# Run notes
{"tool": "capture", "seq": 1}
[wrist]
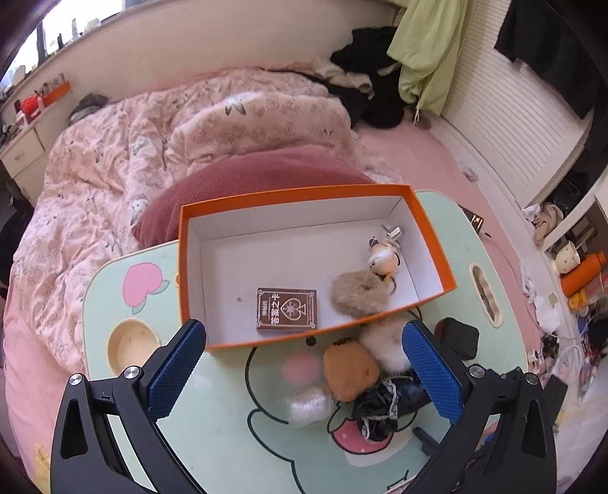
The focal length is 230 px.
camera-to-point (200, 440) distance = 162 mm
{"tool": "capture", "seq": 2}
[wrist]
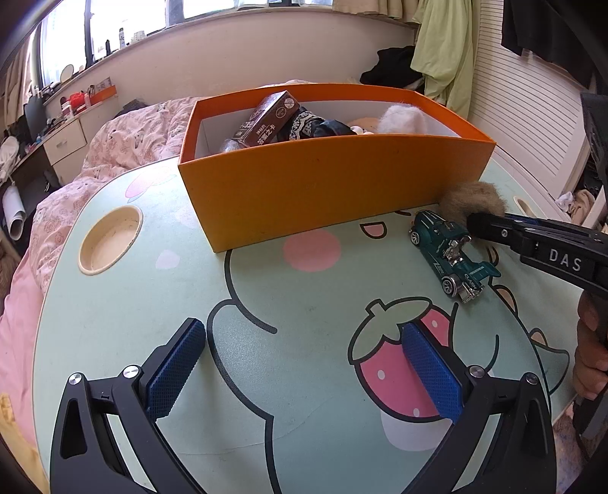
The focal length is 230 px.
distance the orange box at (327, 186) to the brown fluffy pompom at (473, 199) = 110 mm
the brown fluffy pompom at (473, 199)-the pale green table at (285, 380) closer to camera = The pale green table
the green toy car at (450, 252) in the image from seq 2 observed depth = 127 mm
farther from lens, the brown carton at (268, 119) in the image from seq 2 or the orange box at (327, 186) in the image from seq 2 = The brown carton
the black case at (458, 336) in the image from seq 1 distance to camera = 194 mm
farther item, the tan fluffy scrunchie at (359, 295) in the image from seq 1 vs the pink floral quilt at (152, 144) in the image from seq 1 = The pink floral quilt
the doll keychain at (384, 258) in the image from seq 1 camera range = 236 mm
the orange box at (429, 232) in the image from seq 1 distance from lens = 217 mm
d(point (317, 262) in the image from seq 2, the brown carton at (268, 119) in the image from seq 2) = 116 mm
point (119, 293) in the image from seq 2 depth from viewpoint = 123 mm
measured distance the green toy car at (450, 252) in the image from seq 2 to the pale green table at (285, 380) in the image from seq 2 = 122 mm
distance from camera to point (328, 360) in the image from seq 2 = 104 mm
